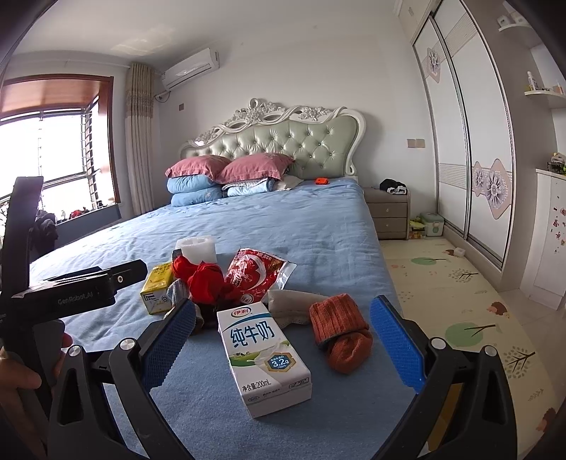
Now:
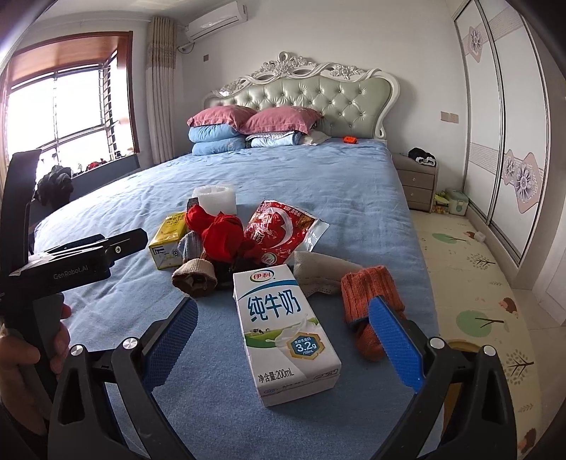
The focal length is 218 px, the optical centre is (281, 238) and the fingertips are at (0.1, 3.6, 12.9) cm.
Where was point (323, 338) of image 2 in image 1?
[294, 355]
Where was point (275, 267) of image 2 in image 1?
[252, 304]
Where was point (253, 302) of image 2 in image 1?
[235, 332]
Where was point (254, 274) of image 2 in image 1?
[234, 311]
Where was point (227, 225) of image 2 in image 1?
[209, 272]
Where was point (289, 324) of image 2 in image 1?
[265, 347]
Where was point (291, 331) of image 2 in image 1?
[267, 352]
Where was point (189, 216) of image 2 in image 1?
[175, 266]
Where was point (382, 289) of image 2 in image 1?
[345, 312]
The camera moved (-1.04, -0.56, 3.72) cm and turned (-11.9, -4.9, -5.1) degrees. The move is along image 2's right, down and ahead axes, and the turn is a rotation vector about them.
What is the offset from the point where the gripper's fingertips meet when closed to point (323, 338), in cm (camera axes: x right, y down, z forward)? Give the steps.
In image 1: (294, 355)
Lens distortion: too large to triangulate
Depth by eye: about 12.5 cm
Right of the camera: about 2.6 cm
Down from the camera: about 6.3 cm
From the fingertips = (right, down, depth) - fingertips = (2.6, 6.3, 12.5) - (0.1, 3.6, 12.9) = (2.5, 2.7, -0.4) cm
Between the fingers? no
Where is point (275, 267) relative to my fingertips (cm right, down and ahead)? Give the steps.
In image 1: (252, 304)
Lens distortion: too large to triangulate
Depth by eye: about 19.2 cm
Right of the camera = (x - centre x) * depth / focal length = (275 - 281) * 19.2 / 218 = -0.5 cm
Down from the camera = (y - centre y) * depth / focal length = (267 - 238) * 19.2 / 218 = 2.6 cm
From the fingertips = (right, down, depth) - fingertips = (-0.5, 2.6, 19.2) - (0.1, 3.6, 12.9) = (-0.6, -1.0, 6.3) cm
Between the fingers? no
